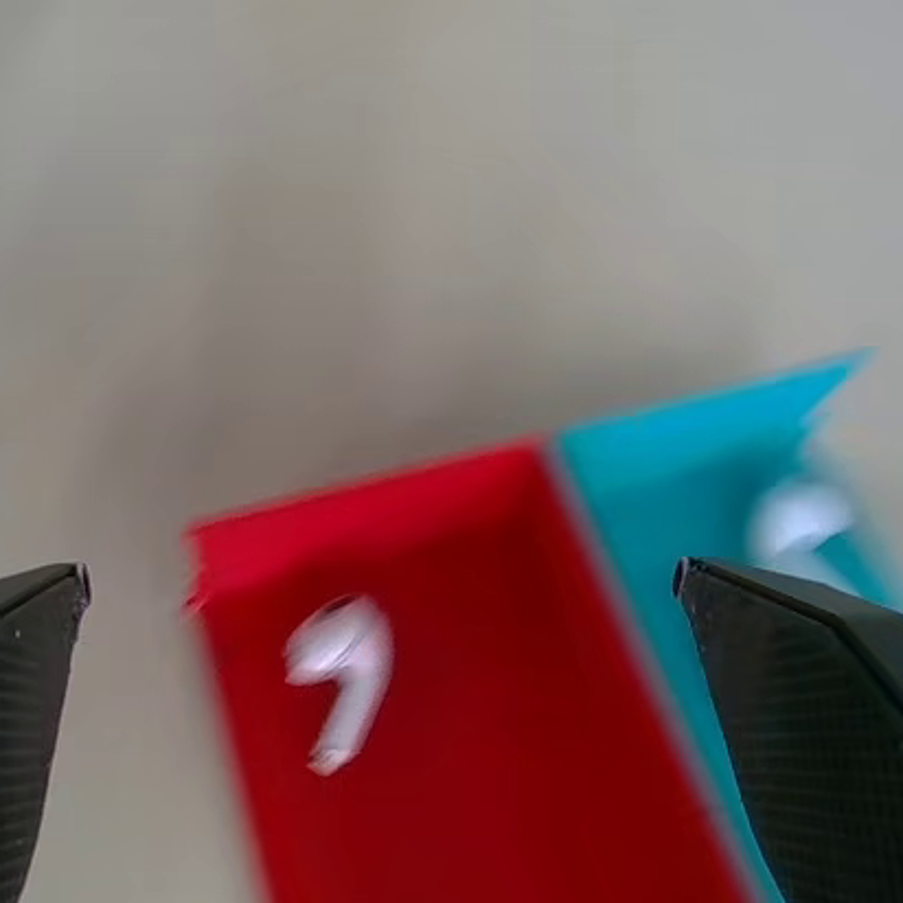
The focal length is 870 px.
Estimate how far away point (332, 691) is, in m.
0.21
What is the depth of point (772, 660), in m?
0.08
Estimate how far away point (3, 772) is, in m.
0.07
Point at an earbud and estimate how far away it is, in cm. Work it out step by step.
Pixel: (336, 656)
Edge pixels: (338, 603), (338, 768)
Span in pixels = 768 - 603 = 165 px
Actual span ~ 3.8 cm
Distance = focal length * actual span / span in pixels = 870 * 3.8 / 165 = 20.0 cm
